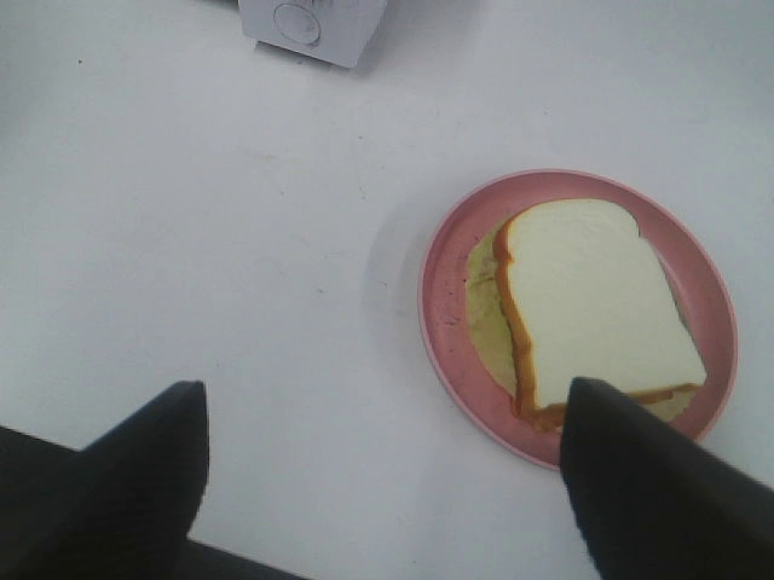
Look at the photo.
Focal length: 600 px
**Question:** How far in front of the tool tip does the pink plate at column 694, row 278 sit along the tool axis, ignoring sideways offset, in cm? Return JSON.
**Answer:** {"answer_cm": 28.3}

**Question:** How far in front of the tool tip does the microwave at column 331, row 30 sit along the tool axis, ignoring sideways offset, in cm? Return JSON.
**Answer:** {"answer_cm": 37.1}

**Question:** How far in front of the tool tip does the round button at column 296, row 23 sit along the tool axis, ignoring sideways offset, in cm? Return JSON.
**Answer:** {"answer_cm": 37.7}

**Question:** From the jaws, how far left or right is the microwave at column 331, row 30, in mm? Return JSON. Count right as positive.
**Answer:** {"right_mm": -32}

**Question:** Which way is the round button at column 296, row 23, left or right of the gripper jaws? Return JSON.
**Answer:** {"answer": "left"}

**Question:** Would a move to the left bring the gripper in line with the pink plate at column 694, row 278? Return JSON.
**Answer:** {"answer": false}

